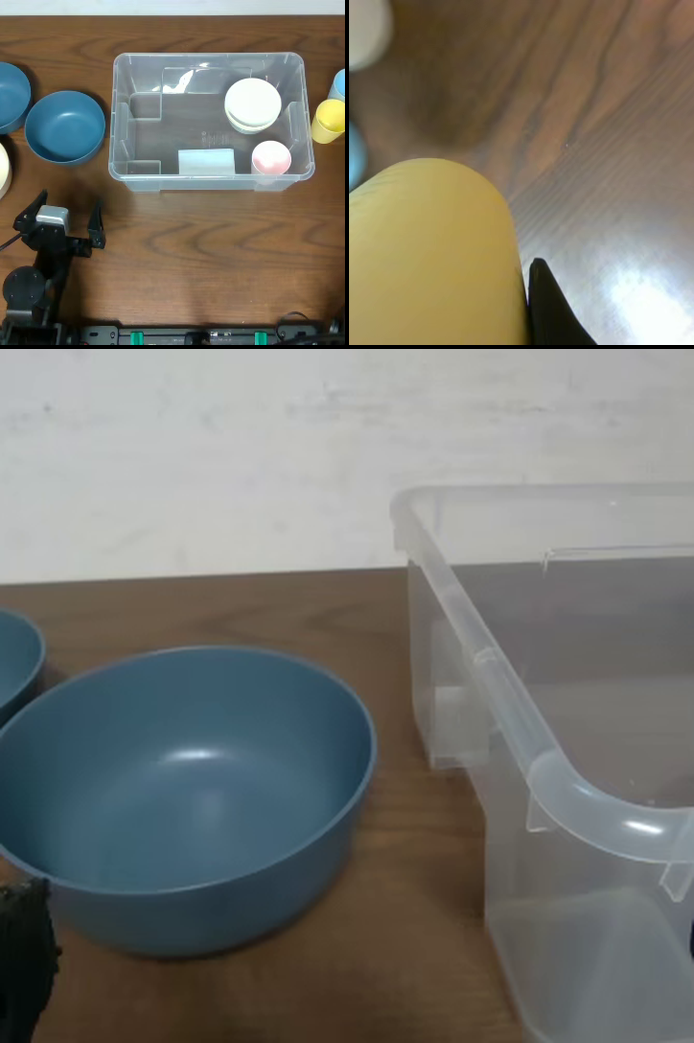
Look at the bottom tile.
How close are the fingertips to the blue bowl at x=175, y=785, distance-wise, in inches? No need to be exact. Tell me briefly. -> 11 inches.
